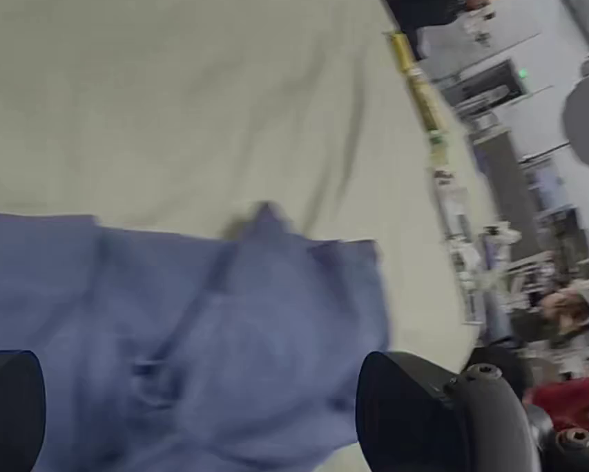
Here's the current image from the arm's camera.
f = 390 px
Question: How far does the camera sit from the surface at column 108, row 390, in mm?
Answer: 150

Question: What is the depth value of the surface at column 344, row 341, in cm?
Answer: 26.9

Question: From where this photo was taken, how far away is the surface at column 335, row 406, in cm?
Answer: 26.2

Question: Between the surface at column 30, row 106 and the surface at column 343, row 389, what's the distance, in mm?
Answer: 260

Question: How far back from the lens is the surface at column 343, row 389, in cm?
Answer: 26.6

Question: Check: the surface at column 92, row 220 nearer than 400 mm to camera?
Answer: Yes.

